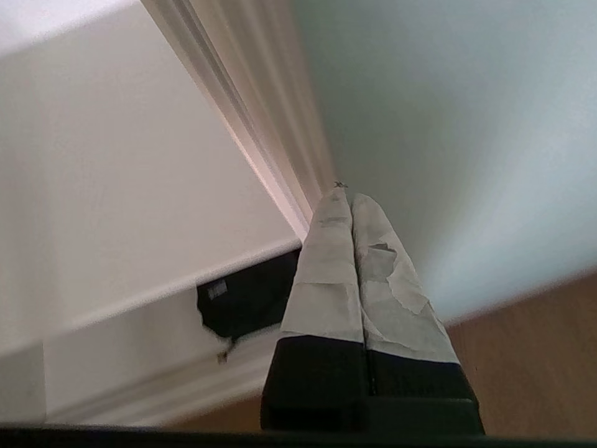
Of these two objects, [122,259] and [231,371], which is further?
[231,371]

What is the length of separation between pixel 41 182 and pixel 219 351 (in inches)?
20.42

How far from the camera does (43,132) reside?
589 mm

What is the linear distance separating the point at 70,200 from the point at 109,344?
557 mm

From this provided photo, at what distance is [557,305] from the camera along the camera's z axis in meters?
0.855

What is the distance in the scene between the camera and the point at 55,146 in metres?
0.572

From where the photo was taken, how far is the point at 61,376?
958 millimetres

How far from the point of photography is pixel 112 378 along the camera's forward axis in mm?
931

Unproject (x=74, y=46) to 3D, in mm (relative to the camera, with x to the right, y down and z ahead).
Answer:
(-357, -282, 650)

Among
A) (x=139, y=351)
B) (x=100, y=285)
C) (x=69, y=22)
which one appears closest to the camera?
(x=100, y=285)

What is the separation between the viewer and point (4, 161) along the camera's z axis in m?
0.586

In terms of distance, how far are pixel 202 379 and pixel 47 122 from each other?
593 mm

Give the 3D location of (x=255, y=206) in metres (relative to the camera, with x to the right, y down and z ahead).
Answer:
(-0.049, -0.019, 0.468)

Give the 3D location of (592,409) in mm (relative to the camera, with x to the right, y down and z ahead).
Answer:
(589, 371, 777)

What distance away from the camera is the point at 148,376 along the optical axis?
916 millimetres

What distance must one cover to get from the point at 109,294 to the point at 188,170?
172mm

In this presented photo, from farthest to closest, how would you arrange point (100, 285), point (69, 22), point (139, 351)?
point (139, 351) → point (69, 22) → point (100, 285)

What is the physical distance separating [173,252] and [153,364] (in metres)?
0.566

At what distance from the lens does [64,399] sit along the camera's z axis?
938 millimetres

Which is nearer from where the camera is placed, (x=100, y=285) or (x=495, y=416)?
(x=100, y=285)

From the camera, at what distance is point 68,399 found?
0.936 m

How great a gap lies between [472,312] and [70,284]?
77.9 centimetres

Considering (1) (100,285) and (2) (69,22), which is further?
(2) (69,22)
